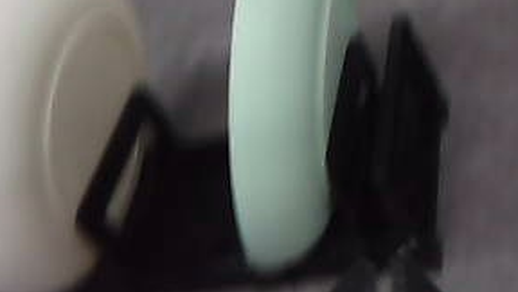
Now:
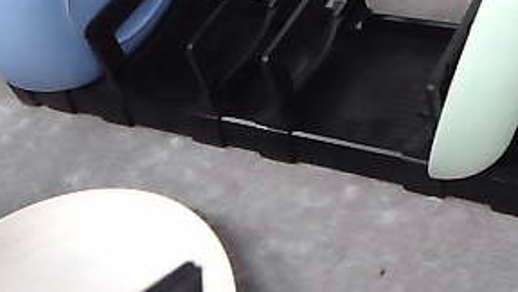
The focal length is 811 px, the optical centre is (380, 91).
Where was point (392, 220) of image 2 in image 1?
out of view
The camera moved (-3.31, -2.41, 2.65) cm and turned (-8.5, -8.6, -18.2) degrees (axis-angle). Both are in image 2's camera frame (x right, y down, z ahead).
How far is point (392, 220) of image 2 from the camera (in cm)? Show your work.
Same point in image 1: out of view, so can't triangulate
Estimated depth ~ 41.8 cm
